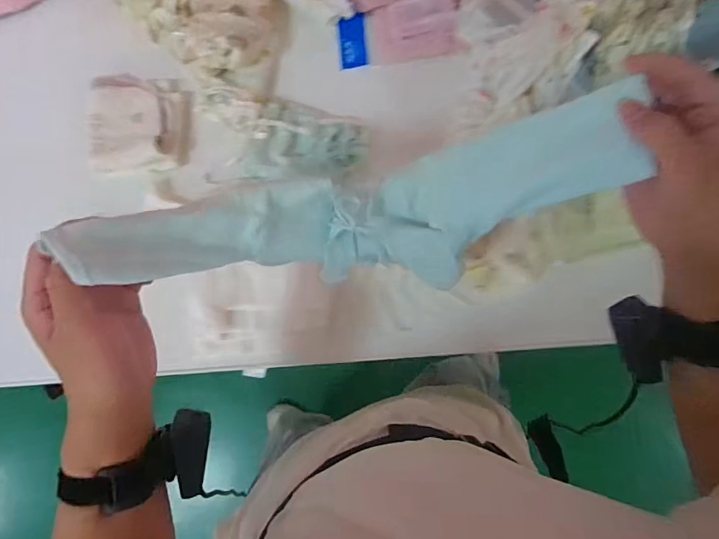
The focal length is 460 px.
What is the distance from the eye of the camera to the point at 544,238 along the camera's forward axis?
592 mm

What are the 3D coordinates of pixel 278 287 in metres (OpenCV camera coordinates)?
(-0.105, 0.024, 0.591)

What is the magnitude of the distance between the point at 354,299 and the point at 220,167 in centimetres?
26.4

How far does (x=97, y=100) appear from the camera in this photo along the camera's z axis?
0.63 meters

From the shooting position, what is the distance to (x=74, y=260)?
0.987 ft

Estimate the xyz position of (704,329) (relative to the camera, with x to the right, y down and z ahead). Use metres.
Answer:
(0.269, 0.047, 0.355)

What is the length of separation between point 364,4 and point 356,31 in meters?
0.04

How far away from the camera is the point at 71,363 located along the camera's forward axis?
32.5cm

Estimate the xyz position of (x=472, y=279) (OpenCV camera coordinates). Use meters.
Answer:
(0.151, 0.014, 0.608)

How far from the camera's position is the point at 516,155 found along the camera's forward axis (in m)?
0.39

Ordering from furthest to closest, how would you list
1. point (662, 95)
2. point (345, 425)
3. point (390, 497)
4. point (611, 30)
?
point (611, 30)
point (345, 425)
point (390, 497)
point (662, 95)

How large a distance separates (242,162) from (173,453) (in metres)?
0.39

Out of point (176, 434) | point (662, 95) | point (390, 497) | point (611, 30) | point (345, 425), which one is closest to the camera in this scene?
point (662, 95)

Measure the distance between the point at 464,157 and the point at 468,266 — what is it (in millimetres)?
235

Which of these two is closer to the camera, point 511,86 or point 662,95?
point 662,95

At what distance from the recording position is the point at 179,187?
645mm

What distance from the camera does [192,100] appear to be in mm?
652

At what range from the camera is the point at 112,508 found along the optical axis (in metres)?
0.34

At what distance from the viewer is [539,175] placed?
38.1 centimetres

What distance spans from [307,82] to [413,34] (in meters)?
0.17

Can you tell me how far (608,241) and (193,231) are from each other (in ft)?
1.66

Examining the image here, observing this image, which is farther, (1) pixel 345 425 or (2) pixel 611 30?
(2) pixel 611 30

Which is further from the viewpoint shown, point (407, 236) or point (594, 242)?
point (594, 242)
